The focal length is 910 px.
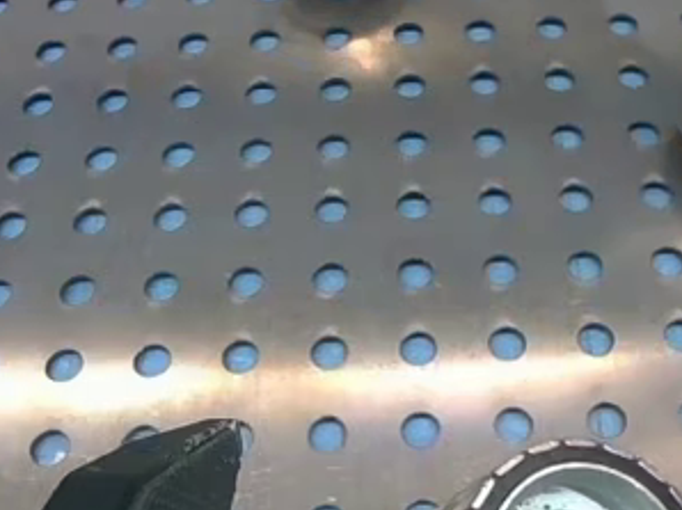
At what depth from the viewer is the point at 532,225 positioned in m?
0.181

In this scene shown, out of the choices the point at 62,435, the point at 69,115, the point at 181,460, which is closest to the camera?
the point at 181,460

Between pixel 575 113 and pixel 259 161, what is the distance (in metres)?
0.069

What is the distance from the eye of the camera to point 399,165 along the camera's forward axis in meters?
0.192

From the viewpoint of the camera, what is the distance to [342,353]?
16.8cm

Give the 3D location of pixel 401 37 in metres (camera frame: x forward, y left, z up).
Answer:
(0.217, -0.015, 0.051)

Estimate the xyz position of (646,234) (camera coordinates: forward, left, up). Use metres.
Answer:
(0.178, -0.062, 0.004)

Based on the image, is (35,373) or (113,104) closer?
(35,373)

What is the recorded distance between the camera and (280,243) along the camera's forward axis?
0.183 m

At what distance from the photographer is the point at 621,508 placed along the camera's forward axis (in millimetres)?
117

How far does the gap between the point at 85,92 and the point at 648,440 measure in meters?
0.143

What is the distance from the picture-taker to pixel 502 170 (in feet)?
0.622

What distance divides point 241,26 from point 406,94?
44 millimetres

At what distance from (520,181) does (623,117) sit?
0.097ft

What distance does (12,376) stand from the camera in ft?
0.561

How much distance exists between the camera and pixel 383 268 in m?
0.178

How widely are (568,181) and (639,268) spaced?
25 millimetres

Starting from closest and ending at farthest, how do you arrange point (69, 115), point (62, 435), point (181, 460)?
point (181, 460)
point (62, 435)
point (69, 115)

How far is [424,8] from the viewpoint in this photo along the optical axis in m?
0.220

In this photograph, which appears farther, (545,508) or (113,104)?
(113,104)

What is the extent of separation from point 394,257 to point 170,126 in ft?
0.198

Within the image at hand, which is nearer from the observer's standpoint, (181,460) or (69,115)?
(181,460)

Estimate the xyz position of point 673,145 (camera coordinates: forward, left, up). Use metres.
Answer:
(0.190, -0.072, 0.024)
